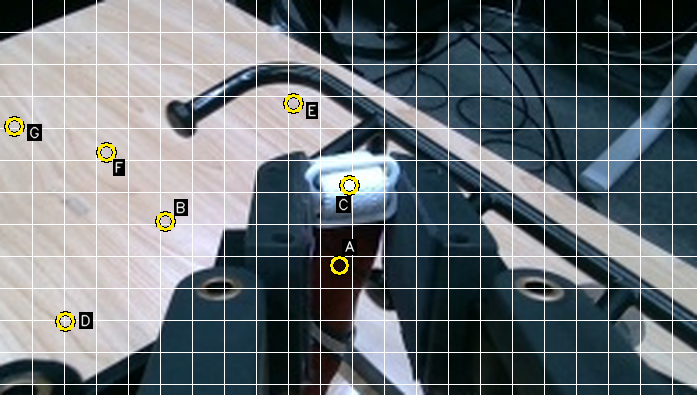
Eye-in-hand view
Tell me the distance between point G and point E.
23.3 cm.
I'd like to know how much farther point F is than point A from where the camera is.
30.0 cm.
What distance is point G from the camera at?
43.3 cm.
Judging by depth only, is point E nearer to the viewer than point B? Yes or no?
No.
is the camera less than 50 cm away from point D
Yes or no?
Yes.
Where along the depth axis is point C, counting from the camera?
10.1 cm.
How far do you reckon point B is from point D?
9.4 cm.
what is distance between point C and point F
37.7 cm.
